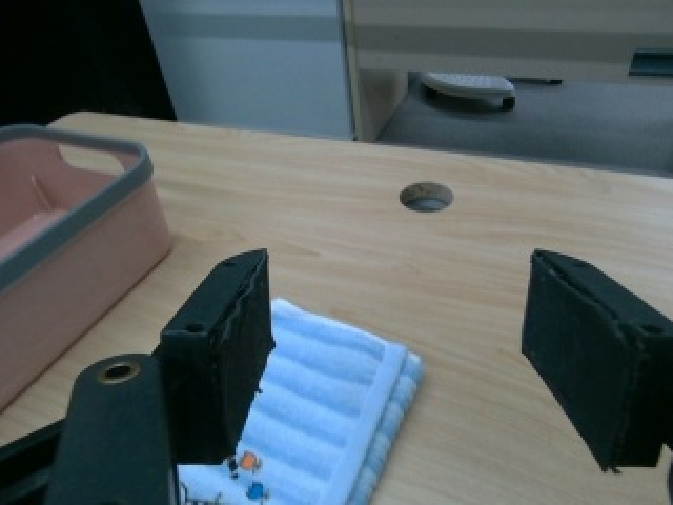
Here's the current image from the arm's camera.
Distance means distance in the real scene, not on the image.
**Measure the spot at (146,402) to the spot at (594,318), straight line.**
The estimated distance from the spot at (594,318) to the spot at (146,402) is 6.8 centimetres.

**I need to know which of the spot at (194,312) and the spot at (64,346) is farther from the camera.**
Of the spot at (194,312) and the spot at (64,346), the camera is farther from the spot at (64,346).

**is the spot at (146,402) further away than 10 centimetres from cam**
no

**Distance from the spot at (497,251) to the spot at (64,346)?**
The vector from the spot at (64,346) to the spot at (497,251) has a length of 32.3 centimetres.

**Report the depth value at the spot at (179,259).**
The depth of the spot at (179,259) is 39.3 centimetres.

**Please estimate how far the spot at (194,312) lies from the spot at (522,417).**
The direct distance between the spot at (194,312) and the spot at (522,417) works out to 23.3 centimetres.

